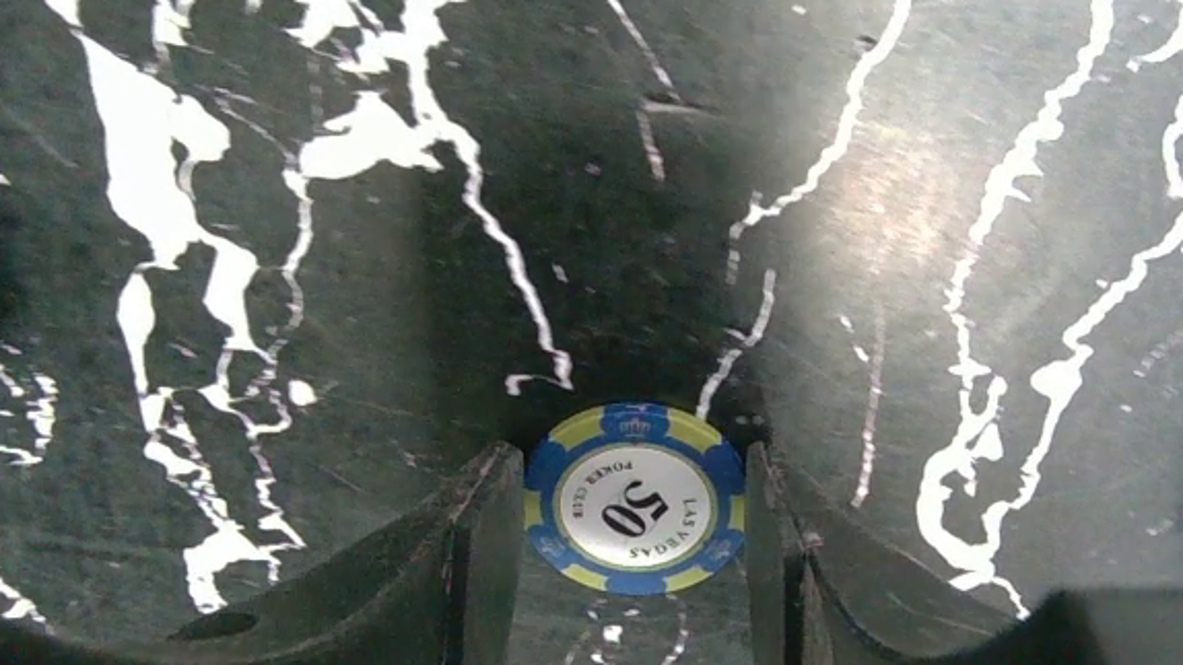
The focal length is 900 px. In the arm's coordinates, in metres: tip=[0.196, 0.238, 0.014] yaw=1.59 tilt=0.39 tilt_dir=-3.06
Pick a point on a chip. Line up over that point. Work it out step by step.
Chip: at (631, 468)
Spot straight below the gripper: (632, 464)
Gap right in the image ≈ 0.000 m
Gap up in the image ≈ 0.002 m
Image right, in the arm's axes = (cos(yaw), sin(yaw)) = (cos(1.59), sin(1.59)) = (-0.019, 1.000)
Image up, in the arm's axes = (-sin(yaw), cos(yaw)) = (-1.000, -0.019)
Move = gap right × image right + gap up × image up = 0.000 × (-0.019, 1.000) + 0.002 × (-1.000, -0.019) = (-0.002, 0.000) m
Goal = tip + move = (0.196, 0.238) + (-0.002, 0.000) = (0.194, 0.238) m
Length of the move = √((-0.002)² + 0.000²) = 0.002 m
Lined up already (within 0.02 m)? 0.002 < 0.02, so yes
